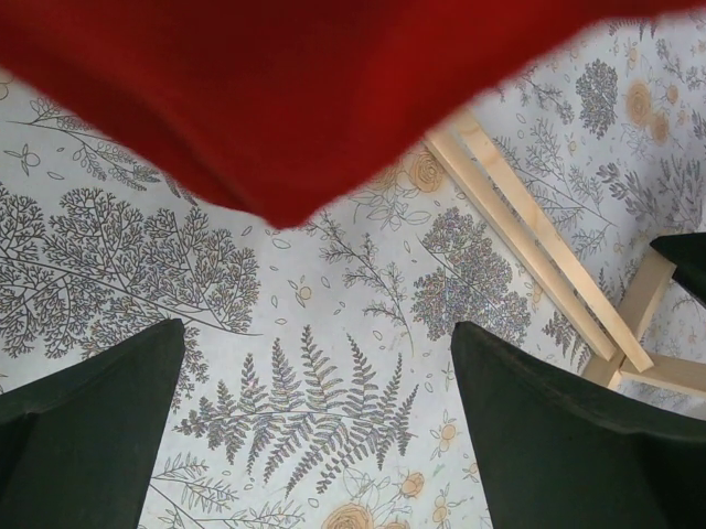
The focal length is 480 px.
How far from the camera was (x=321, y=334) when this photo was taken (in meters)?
0.28

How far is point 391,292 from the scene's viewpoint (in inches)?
11.93

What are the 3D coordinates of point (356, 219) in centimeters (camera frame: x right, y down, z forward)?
(0.2, -2.7, 28.5)

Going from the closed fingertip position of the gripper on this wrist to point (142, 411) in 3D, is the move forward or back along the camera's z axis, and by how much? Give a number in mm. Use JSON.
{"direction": "back", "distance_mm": 35}

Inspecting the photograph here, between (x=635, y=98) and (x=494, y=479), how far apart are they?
42.9 centimetres

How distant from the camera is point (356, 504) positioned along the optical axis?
30.2 centimetres

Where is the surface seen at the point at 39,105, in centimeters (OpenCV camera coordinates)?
(-13.5, -6.9, 19.6)

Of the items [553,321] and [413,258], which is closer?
[413,258]

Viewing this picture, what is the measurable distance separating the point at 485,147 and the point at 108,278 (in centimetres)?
24.5

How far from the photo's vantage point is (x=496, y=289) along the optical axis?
354 millimetres

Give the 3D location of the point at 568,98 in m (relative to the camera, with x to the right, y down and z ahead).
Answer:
(0.168, -0.130, 0.381)

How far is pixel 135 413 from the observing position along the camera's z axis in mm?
109

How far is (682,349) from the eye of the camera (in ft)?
1.67

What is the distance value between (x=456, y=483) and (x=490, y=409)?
264 millimetres

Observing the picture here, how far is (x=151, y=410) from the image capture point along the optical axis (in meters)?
0.12

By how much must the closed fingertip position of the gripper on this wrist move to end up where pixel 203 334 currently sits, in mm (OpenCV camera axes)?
(-67, 16, 92)

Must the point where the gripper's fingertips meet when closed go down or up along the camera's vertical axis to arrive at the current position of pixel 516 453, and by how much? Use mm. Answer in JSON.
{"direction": "down", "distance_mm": 20}

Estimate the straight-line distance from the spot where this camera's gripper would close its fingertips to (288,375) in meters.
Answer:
0.13

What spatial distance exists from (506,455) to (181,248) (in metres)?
0.18

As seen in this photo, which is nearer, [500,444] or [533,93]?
[500,444]

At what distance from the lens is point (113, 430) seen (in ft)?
0.32

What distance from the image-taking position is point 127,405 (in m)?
0.10

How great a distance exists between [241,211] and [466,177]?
15.8 cm

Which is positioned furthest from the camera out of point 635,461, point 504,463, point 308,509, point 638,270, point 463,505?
point 638,270

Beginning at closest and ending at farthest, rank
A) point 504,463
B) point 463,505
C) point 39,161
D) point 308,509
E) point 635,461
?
point 635,461, point 504,463, point 39,161, point 308,509, point 463,505

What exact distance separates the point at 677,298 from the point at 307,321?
0.42 metres

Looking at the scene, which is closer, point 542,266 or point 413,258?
point 413,258
